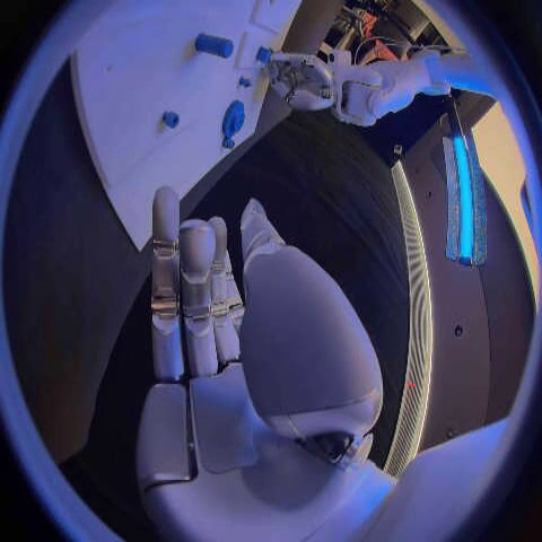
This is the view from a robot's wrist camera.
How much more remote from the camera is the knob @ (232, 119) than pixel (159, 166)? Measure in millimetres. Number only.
74
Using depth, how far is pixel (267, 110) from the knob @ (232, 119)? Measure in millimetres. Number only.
223
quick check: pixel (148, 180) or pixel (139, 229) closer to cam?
pixel (148, 180)
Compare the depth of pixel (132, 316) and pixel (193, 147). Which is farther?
pixel (132, 316)
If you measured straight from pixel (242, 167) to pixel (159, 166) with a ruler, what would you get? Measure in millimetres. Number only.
288
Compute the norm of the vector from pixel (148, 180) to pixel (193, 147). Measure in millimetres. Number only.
87
